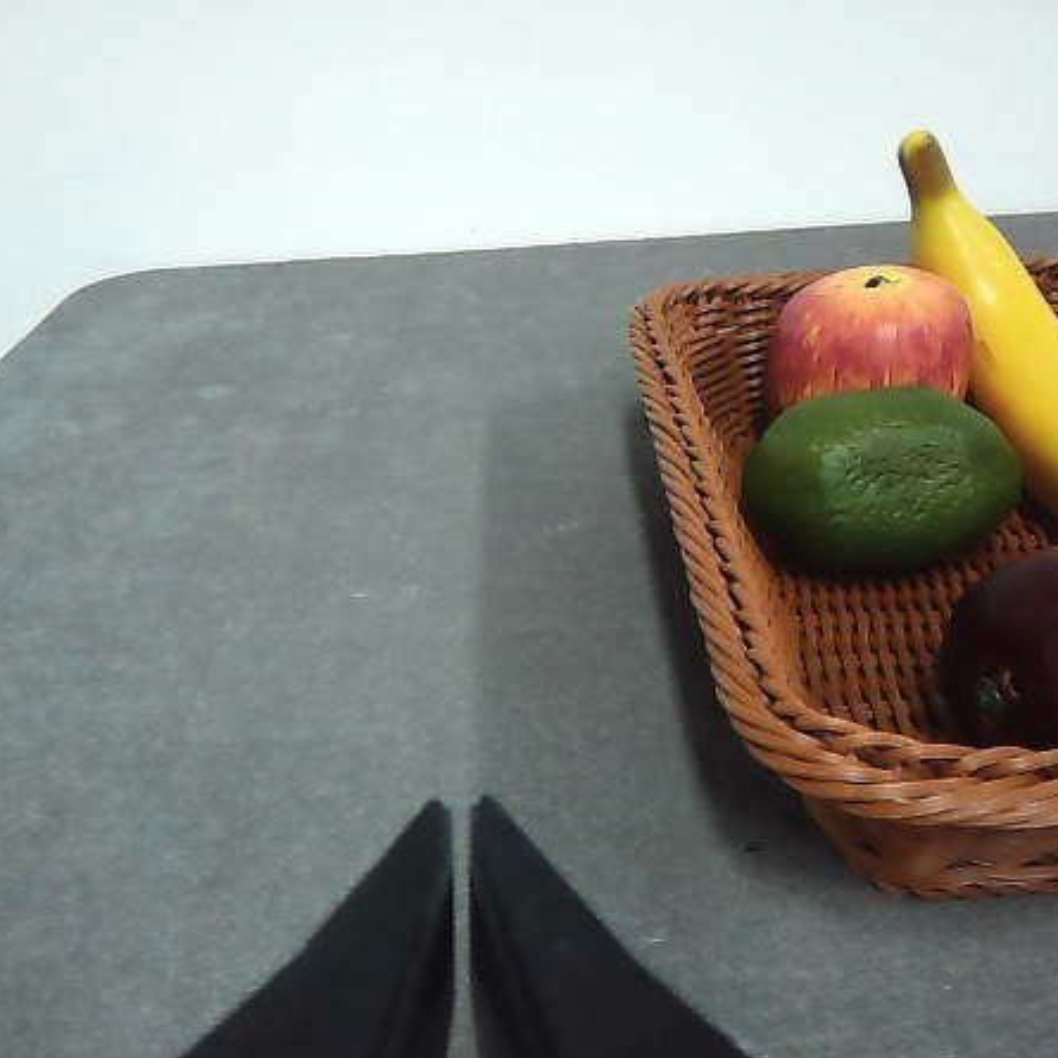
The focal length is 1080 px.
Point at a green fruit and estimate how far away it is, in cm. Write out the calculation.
Location: (876, 476)
Edge pixels: (745, 477), (1021, 477)
Apparent size = 1021 − 745 = 276 px
Actual size ≈ 8.1 cm
Depth = focal length × actual size / apparent size = 1080 × 8.1 / 276 = 31.7 cm
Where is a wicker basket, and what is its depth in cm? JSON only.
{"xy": [821, 664], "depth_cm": 30.9}
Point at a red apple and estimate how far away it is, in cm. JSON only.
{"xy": [868, 326], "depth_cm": 36.0}
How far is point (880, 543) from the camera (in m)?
0.320
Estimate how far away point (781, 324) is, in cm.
39.0
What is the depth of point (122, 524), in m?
0.429
